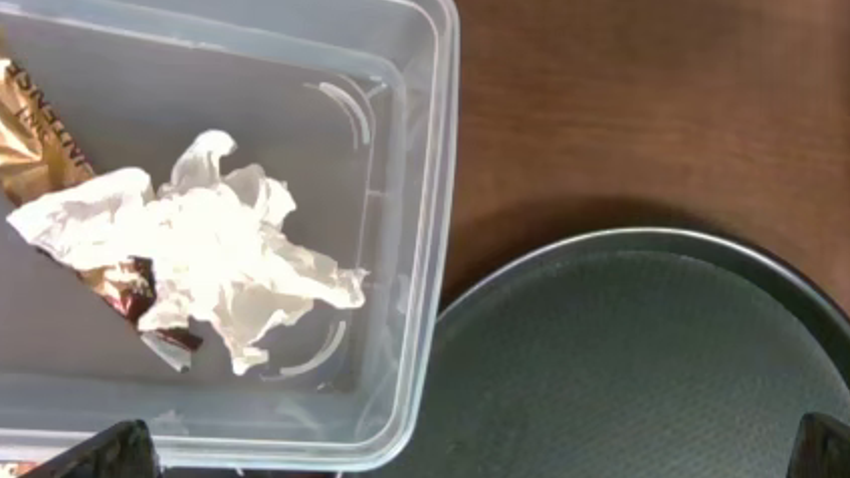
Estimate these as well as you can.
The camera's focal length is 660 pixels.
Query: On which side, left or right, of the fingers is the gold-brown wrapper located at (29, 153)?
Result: Left
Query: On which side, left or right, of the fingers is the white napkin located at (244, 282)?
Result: Left
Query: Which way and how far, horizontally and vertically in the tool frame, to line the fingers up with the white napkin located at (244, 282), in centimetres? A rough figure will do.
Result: 10 centimetres left / 7 centimetres down
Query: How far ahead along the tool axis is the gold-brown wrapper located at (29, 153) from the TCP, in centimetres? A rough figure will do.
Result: About 19 centimetres
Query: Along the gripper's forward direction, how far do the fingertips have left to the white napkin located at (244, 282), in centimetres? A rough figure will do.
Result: About 17 centimetres
